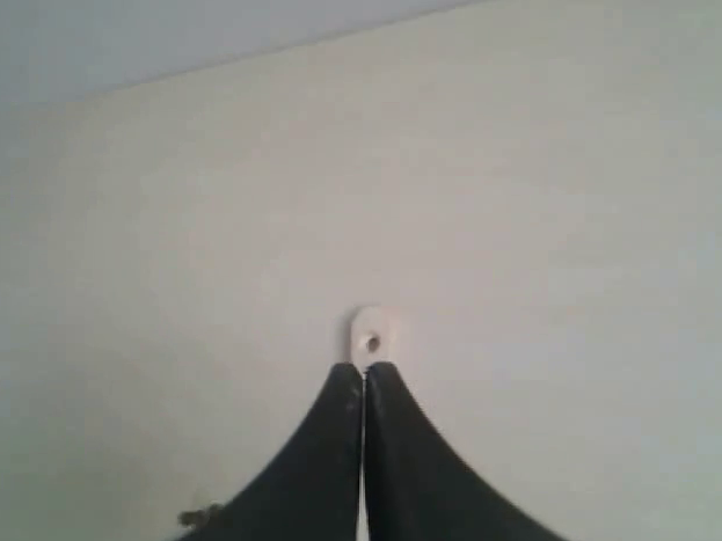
Question: Which of these two is further from the camera: the surface at (529, 327), the surface at (227, 44)?
Answer: the surface at (227, 44)

Question: Which of these two is further from the camera: the surface at (88, 235), the surface at (607, 66)?
Answer: the surface at (88, 235)

Question: What depth does the camera see the surface at (658, 425) at?
Answer: around 258 mm

Question: how far away is the surface at (529, 327) from the surface at (658, 425)
Answer: around 73 mm

Question: distance the surface at (227, 44) and the surface at (534, 461)
Answer: around 421 mm

Question: Q: distance between the surface at (654, 212) and the surface at (88, 235)?
Answer: around 471 mm

